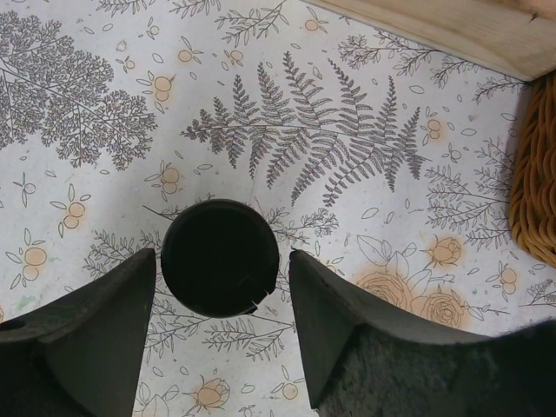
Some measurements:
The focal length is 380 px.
how far is the wicker basket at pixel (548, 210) in front of gripper along the direction its pointing
(in millimeters)

57 millimetres

Operator question: is the wicker basket on the right of the gripper? (yes/no)

yes

